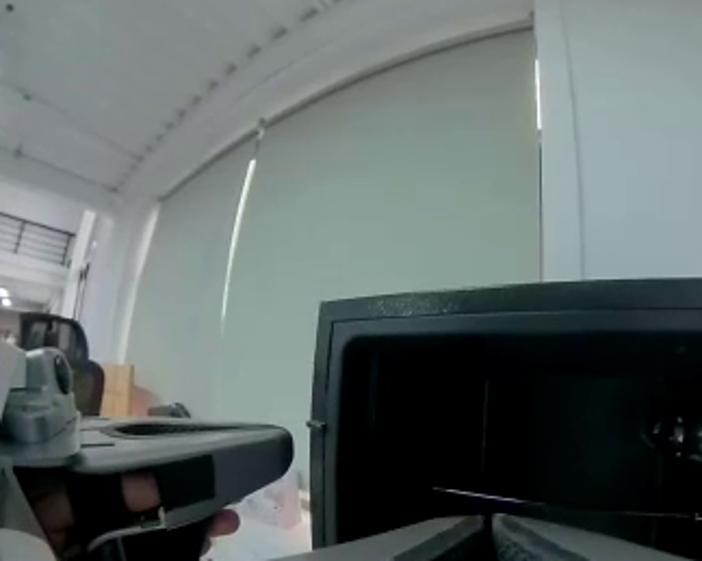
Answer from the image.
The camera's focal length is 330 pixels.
Query: Point x=536, y=161 farther than point x=674, y=341 by?
Result: 87.5 cm
Query: Point x=365, y=146 farther than point x=625, y=321 by?
Result: 146.4 cm
Query: Find the depth of point x=430, y=261.
Result: 116.5 cm
Query: How far does point x=414, y=148 lie from the point of view of this shot?
Result: 139.5 cm
Query: Say the depth of point x=605, y=63.
Result: 79.4 cm
Query: What's the spatial distance between point x=536, y=161 and point x=605, y=63?
Result: 41.4 cm
